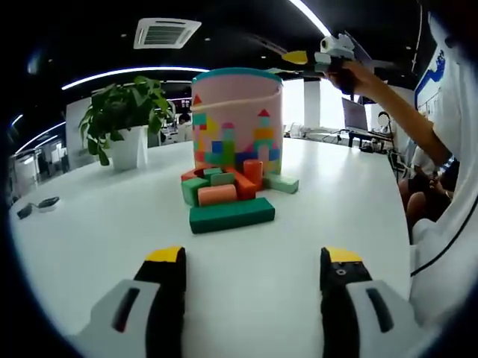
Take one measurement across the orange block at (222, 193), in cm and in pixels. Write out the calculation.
Real span: about 4.4 cm
Edges: (198, 197), (236, 192)
Apparent span = sqrt((236 - 198)^2 + (197 - 192)^2) = 38 px
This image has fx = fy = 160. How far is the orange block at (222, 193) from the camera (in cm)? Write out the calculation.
Distance from the camera = focal length * real span / apparent span = 160 * 4.4 / 38 = 18.5 cm
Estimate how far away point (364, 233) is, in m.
0.134
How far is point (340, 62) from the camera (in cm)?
21.2
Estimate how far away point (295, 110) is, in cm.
423.2
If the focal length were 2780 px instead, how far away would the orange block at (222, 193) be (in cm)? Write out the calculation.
Distance from the camera = focal length * real span / apparent span = 2780 * 4.4 / 38 = 321.9 cm
